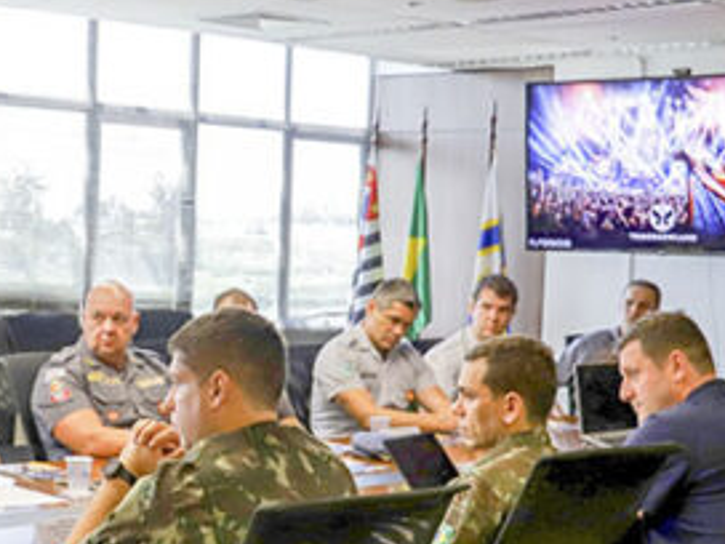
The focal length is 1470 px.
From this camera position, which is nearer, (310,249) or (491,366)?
(491,366)

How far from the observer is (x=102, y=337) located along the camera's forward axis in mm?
5318

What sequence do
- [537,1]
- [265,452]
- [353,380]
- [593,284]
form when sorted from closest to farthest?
[265,452], [353,380], [537,1], [593,284]

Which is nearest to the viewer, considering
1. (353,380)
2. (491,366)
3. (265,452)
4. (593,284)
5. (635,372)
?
(265,452)

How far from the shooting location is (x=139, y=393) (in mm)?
5371

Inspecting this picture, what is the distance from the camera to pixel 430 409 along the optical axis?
6.36m

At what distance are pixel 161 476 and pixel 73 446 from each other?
7.62 ft

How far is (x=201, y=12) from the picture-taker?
8396mm

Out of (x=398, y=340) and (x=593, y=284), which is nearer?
(x=398, y=340)

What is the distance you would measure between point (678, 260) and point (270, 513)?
764 centimetres

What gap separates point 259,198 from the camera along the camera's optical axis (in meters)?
11.0

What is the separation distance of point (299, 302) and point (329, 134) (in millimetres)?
1303

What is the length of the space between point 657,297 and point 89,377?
409 centimetres

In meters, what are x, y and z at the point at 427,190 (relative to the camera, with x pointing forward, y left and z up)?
(11.18, -0.47, 0.60)

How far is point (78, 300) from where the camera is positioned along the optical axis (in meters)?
9.58

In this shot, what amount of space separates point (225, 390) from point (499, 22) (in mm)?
6000

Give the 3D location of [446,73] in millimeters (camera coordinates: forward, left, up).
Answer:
(11128, -592, 1452)

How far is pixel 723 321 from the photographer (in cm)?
961

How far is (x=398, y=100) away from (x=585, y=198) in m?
2.37

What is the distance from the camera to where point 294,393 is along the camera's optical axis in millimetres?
7020

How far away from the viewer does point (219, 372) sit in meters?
2.94

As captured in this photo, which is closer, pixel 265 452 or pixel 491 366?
pixel 265 452

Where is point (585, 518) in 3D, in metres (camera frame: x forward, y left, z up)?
(3.31, -0.48, -0.54)
